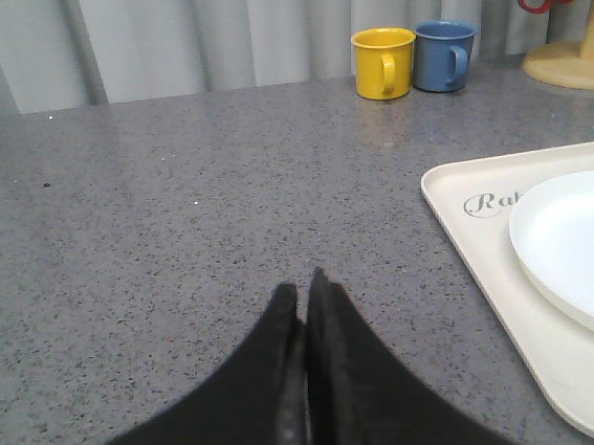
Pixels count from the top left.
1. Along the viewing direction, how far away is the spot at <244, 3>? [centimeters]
64.5
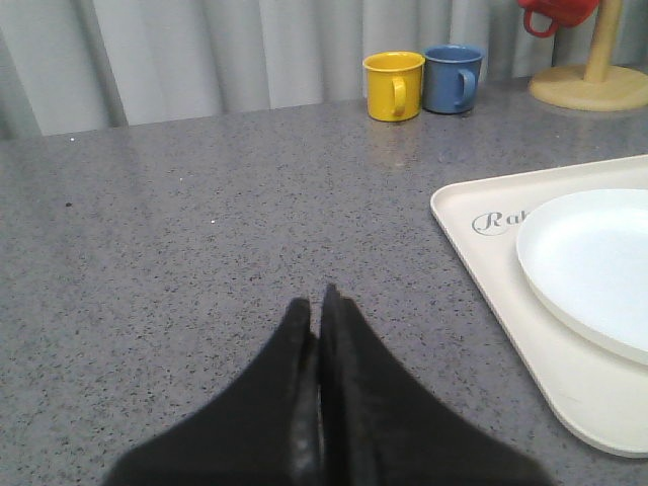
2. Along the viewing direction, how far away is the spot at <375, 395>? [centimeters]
7.6
